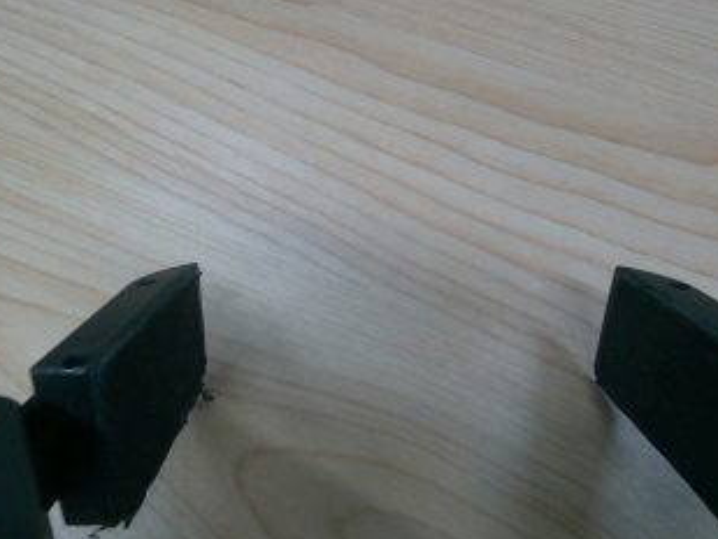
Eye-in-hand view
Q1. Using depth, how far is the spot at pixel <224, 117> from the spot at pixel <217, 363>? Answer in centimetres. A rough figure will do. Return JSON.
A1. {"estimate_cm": 7}

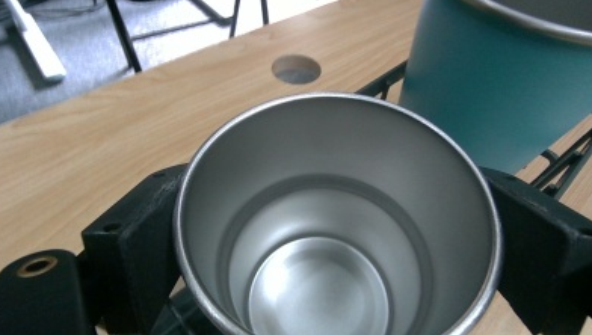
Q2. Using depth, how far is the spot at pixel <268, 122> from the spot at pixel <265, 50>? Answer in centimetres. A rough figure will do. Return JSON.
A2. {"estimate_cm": 28}

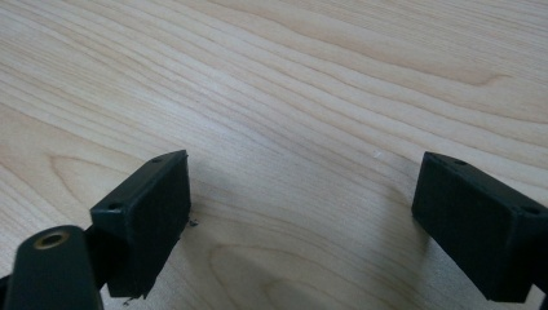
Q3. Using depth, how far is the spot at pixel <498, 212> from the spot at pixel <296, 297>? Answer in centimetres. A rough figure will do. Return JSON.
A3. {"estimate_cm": 6}

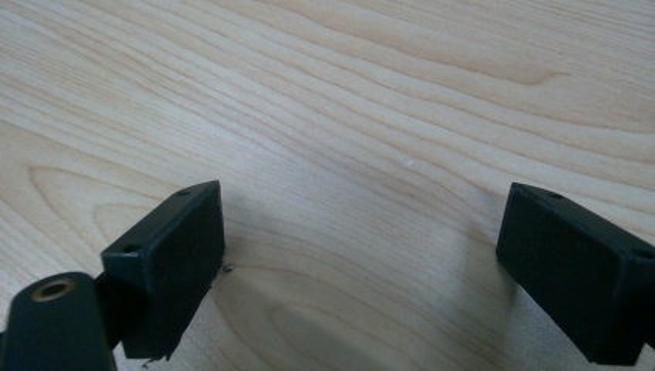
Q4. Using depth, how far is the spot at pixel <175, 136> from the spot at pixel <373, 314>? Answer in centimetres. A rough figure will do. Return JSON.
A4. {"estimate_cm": 9}

